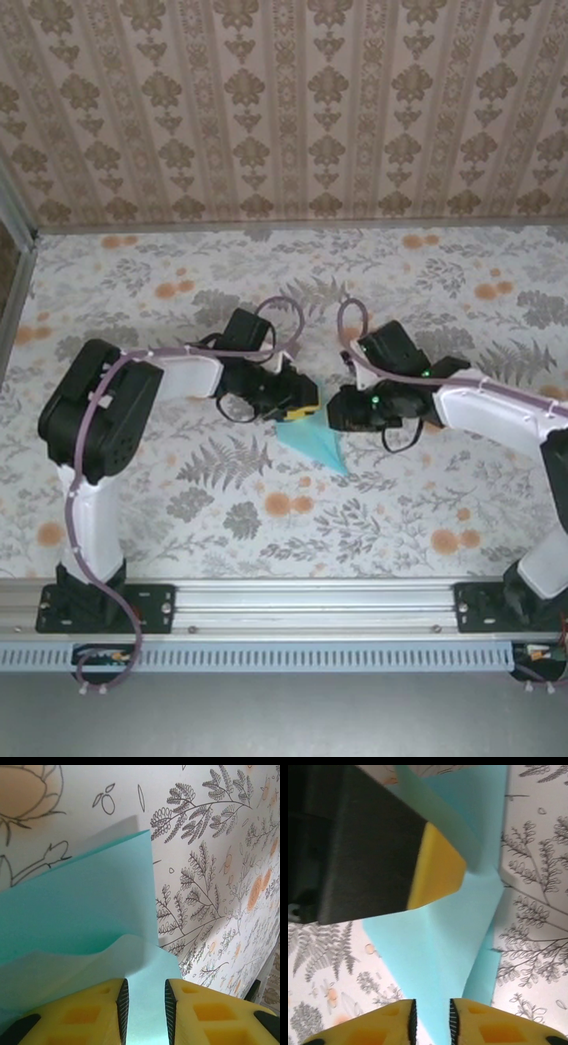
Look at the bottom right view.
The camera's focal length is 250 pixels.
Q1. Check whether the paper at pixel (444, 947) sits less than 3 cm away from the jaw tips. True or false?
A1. false

